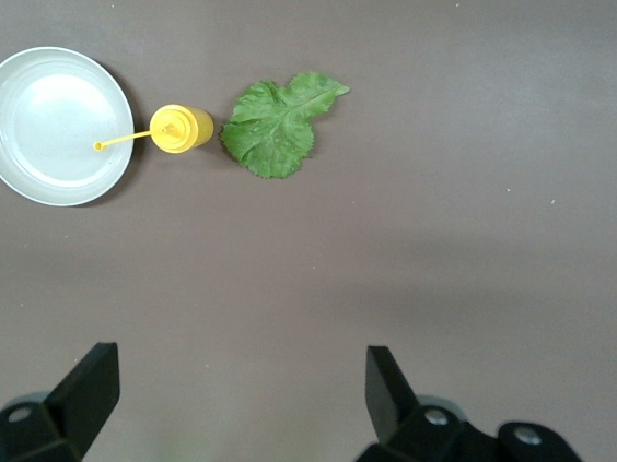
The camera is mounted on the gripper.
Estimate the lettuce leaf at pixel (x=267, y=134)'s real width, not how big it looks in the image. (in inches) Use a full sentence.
The breadth of the lettuce leaf at pixel (x=267, y=134) is about 4.1 inches.

